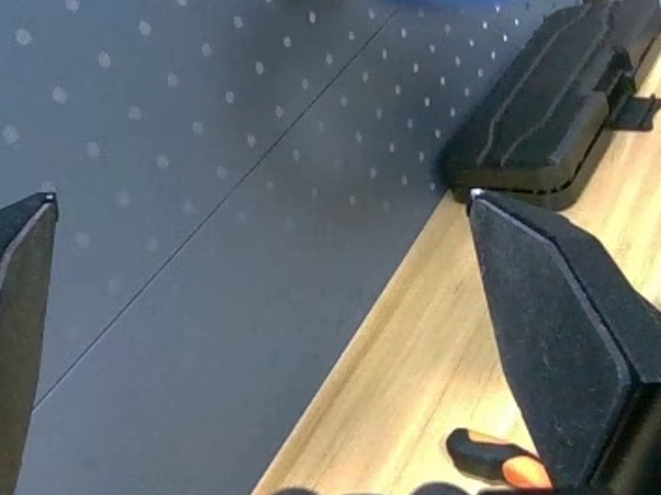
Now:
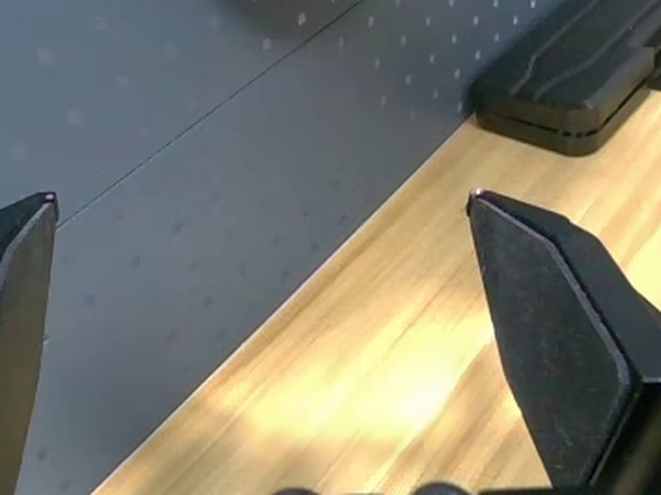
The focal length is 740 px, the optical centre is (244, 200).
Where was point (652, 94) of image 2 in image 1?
[615, 135]
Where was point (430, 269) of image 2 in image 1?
[438, 357]
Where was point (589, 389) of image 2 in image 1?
on the gripper
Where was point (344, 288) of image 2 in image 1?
[355, 393]
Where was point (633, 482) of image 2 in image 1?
on the gripper
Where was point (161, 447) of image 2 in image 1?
out of view
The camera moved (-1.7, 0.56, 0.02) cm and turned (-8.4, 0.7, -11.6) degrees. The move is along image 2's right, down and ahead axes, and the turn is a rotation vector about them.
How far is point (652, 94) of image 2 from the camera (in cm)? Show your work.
Match in image 1: (615, 135)
Lens distortion: small
Without the rotation = (615, 135) rotated by (8.4, -0.7, 11.6) degrees = (626, 102)
Shift in x = 626 - 652 = -26 px
Pixels from centre = 626 - 244 = 382 px
Depth = (focal length * move right - pixels from centre * move ahead) / shift = (740 * (-1.7) - 382 * 0.02) / (-26) = (-1258 - 7.64) / (-26) = -1265.64 / (-26) = 48.7 cm
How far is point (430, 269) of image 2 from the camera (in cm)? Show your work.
Match in image 1: (438, 357)
Lens distortion: small
Without the rotation = (438, 357) rotated by (8.4, -0.7, 11.6) degrees = (400, 280)
Shift in x = 400 - 430 = -30 px
Pixels from centre = 400 - 244 = 156 px
Depth = (focal length * move right - pixels from centre * move ahead) / shift = (740 * (-1.7) - 156 * 0.02) / (-30) = (-1258 - 3.12) / (-30) = -1261.12 / (-30) = 42.0 cm
